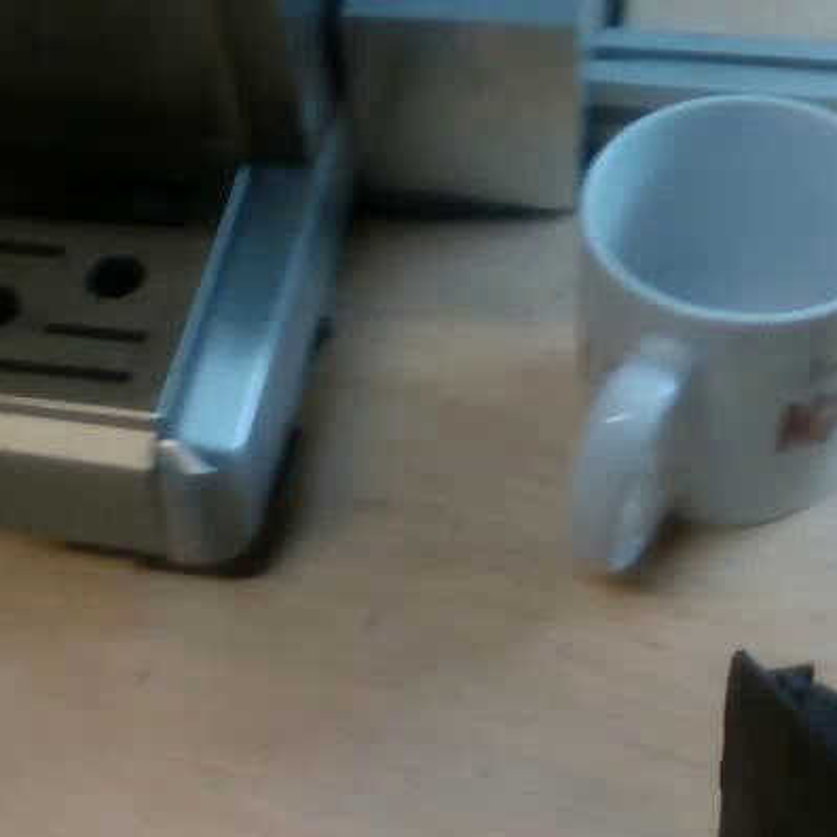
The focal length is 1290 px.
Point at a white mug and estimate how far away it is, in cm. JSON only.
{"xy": [745, 318], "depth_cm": 30.3}
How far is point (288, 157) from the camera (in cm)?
40.2
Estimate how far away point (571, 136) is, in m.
0.421
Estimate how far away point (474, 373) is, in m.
0.420
